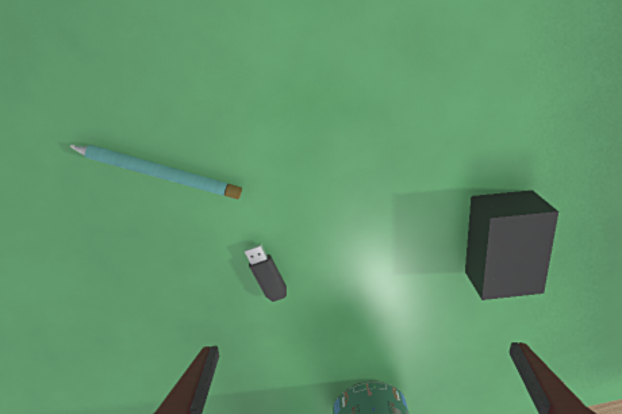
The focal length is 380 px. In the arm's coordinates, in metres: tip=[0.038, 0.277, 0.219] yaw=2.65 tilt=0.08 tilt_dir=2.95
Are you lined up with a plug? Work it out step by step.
Plug: at (265, 272)
Going straight down, the gripper lands at: (332, 177)
Gap right in the image ≈ -0.049 m
Gap up in the image ≈ -0.068 m
Image right, in the arm's axes = (cos(yaw), sin(yaw)) = (cos(2.65), sin(2.65)) = (-0.882, 0.472)
Image up, in the arm's axes = (-sin(yaw), cos(yaw)) = (-0.472, -0.882)
Move = gap right · image right + gap up · image up = -0.049 · (-0.882, 0.472) + (-0.068) · (-0.472, -0.882) = (0.075, 0.037) m
New position = tip + move = (0.038, 0.277) + (0.075, 0.037) = (0.113, 0.314) m
Length of the move = √(0.075² + 0.037²) = 0.084 m
Lined up (within 0.02 m)? 0.084 ≥ 0.02, so no
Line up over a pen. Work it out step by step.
Pen: at (158, 171)
Going straight down, the gripper lands at: (332, 177)
Gap right in the image ≈ -0.109 m
Gap up in the image ≈ 0.013 m
Image right, in the arm's axes = (cos(yaw), sin(yaw)) = (cos(2.65), sin(2.65)) = (-0.882, 0.472)
Image up, in the arm's axes = (-sin(yaw), cos(yaw)) = (-0.472, -0.882)
Move = gap right · image right + gap up · image up = -0.109 · (-0.882, 0.472) + 0.013 · (-0.472, -0.882) = (0.090, -0.063) m
New position = tip + move = (0.038, 0.277) + (0.090, -0.063) = (0.128, 0.214) m
Length of the move = √(0.090² + (-0.063)²) = 0.110 m
Lined up to begin with (within 0.02 m)? 0.110 ≥ 0.02, so no
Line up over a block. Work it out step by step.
Block: at (510, 244)
Going straight down, the gripper lands at: (332, 177)
Gap right in the image ≈ 0.116 m
Gap up in the image ≈ -0.040 m
Image right, in the arm's axes = (cos(yaw), sin(yaw)) = (cos(2.65), sin(2.65)) = (-0.882, 0.472)
Image up, in the arm's axes = (-sin(yaw), cos(yaw)) = (-0.472, -0.882)
Move = gap right · image right + gap up · image up = 0.116 · (-0.882, 0.472) + (-0.040) · (-0.472, -0.882) = (-0.083, 0.090) m
New position = tip + move = (0.038, 0.277) + (-0.083, 0.090) = (-0.045, 0.367) m
Length of the move = √((-0.083)² + 0.090²) = 0.122 m
Lined up to begin with (within 0.02 m)? 0.122 ≥ 0.02, so no
